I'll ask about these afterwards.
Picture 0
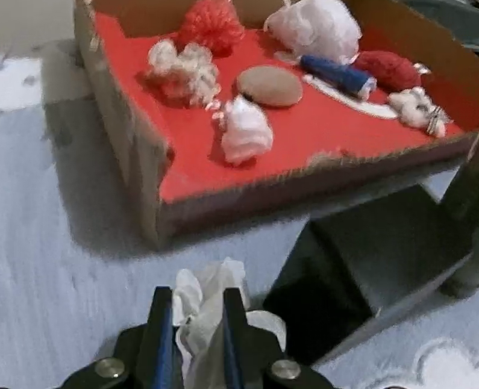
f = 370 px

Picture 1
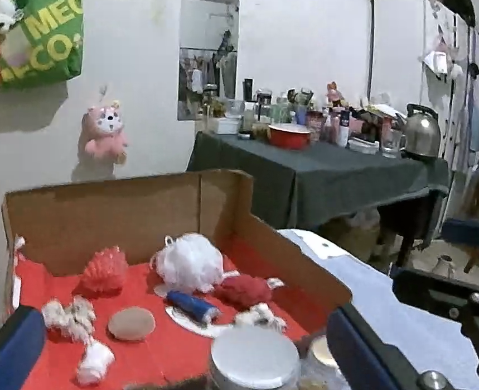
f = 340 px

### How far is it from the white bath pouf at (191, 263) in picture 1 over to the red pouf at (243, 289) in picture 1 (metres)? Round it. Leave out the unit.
0.07

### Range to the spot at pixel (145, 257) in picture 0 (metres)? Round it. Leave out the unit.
0.17

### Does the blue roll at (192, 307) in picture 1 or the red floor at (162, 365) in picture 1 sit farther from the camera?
blue roll

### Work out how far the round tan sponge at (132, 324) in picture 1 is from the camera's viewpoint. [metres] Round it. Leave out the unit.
0.36

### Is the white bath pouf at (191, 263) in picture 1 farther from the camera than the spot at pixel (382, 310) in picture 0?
Yes.

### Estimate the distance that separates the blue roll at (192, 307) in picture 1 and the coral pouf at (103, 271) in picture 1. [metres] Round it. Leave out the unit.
0.12

